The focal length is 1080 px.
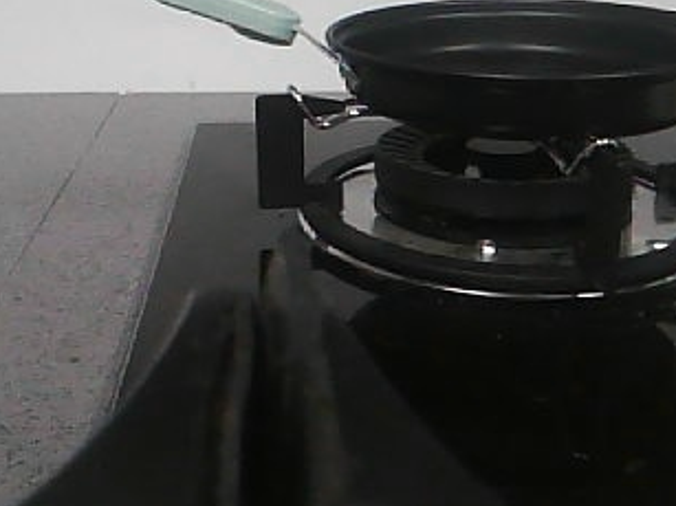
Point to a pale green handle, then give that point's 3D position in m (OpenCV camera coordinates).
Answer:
(219, 5), at (-0.043, -0.090, 0.386)

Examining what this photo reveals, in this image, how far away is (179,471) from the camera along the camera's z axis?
8.1 centimetres

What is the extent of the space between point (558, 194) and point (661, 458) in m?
0.131

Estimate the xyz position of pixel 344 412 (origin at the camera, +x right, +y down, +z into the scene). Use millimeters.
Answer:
(0, 13, 93)

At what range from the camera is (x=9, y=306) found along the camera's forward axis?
40.5cm

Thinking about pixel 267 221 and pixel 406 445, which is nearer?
pixel 406 445

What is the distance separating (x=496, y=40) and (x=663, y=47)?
0.084 meters

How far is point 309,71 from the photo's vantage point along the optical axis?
72.7 cm

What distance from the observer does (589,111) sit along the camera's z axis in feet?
1.284

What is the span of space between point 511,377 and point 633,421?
3.9 cm

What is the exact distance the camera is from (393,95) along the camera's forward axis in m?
0.406

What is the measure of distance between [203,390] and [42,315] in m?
0.316

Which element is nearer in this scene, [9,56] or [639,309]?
[639,309]

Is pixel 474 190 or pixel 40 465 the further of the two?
pixel 474 190

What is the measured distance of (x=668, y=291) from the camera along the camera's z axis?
0.413 meters

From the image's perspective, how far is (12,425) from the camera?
0.329 meters

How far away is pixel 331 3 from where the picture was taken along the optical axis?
27.91 inches

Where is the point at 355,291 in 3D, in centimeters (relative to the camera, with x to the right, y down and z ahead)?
(0.6, 1.4, 41.2)
